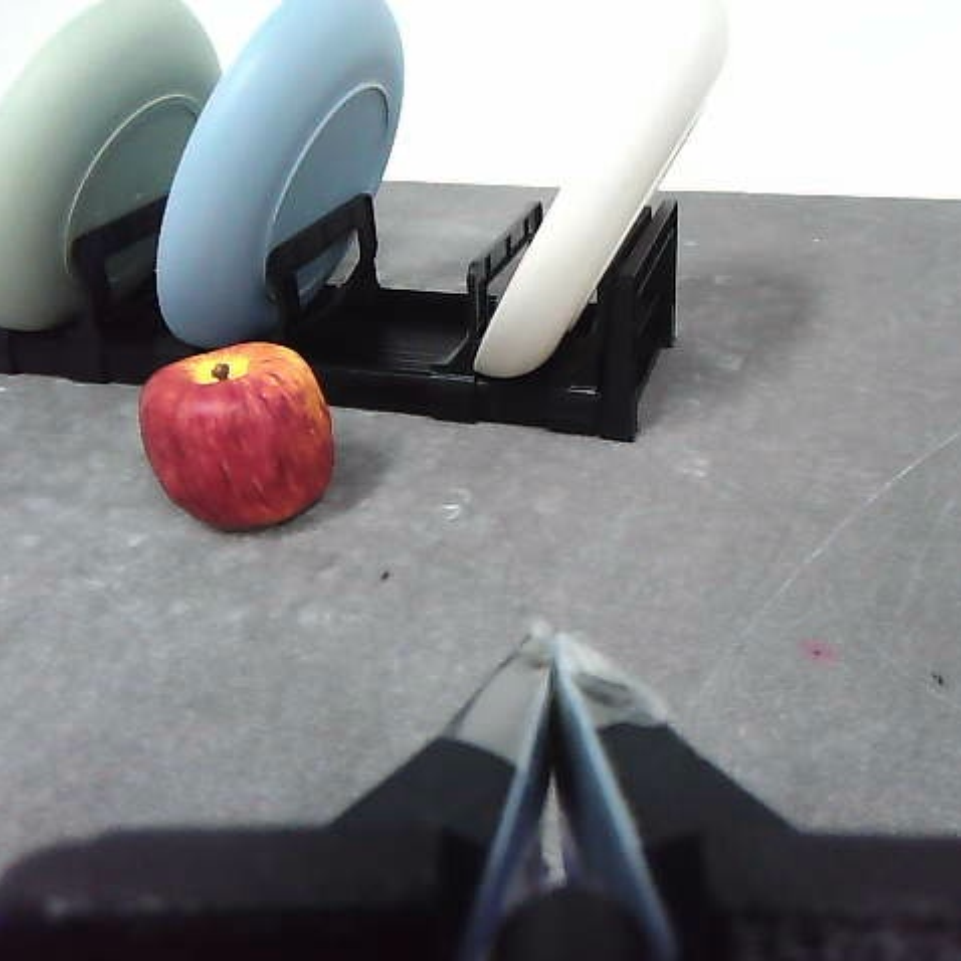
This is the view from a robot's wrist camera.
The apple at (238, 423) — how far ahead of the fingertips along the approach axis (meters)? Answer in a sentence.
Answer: The forward distance from the fingertips along the gripper's axis to the apple at (238, 423) is 0.207m.
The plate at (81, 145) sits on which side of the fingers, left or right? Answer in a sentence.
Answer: With respect to the fingers, the plate at (81, 145) is located on the left.
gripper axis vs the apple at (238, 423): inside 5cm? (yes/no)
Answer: No
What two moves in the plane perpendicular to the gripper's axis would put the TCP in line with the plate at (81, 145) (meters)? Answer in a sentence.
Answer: Aligning the claw with the plate at (81, 145) in the end effector's frame takes 0.216m left and 0.064m up.
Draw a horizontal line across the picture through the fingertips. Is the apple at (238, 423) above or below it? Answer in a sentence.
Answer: The apple at (238, 423) appears above the fingertips in the picture.
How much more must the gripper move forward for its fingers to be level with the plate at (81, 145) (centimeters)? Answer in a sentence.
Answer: The approach depth from the fingertips to the plate at (81, 145) is about 33.0cm.
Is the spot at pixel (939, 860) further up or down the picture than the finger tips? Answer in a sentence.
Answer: In the picture, the spot at pixel (939, 860) appears further down.
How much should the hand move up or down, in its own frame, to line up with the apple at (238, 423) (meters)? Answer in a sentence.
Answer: The up/down offset of the apple at (238, 423) from the tool axis, in the gripper's frame, is 0.030m down.
